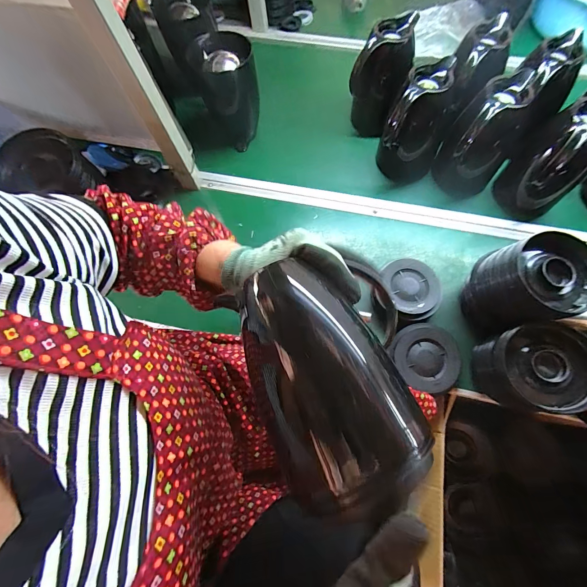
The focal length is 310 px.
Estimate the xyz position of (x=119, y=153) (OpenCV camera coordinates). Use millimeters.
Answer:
(-389, -319, 712)

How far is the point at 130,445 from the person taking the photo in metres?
0.25

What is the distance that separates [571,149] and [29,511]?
761mm

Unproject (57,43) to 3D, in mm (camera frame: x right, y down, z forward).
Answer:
(-352, -378, 477)

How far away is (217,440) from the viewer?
1.237 feet

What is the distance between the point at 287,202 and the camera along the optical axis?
687 millimetres

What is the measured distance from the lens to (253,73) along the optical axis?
602 mm

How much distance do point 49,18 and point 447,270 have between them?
0.75 metres

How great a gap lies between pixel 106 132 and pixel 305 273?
0.63 meters

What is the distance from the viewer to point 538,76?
20.39 inches

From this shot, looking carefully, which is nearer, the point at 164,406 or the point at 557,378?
the point at 164,406

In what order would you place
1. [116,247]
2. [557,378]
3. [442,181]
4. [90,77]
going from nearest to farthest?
[116,247]
[557,378]
[90,77]
[442,181]

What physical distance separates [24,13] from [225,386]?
596 millimetres

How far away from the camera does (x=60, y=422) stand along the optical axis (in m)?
0.22

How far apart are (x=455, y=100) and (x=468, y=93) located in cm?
2.5

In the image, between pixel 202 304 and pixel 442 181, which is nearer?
pixel 202 304

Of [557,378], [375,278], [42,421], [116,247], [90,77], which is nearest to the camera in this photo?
[42,421]

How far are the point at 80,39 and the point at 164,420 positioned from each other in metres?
0.55

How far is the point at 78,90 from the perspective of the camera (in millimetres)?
569

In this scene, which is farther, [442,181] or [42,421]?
[442,181]

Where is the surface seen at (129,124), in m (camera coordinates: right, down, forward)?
(-0.318, -0.332, 0.614)

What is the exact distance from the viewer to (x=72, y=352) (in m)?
0.24

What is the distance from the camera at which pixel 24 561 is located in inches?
7.29
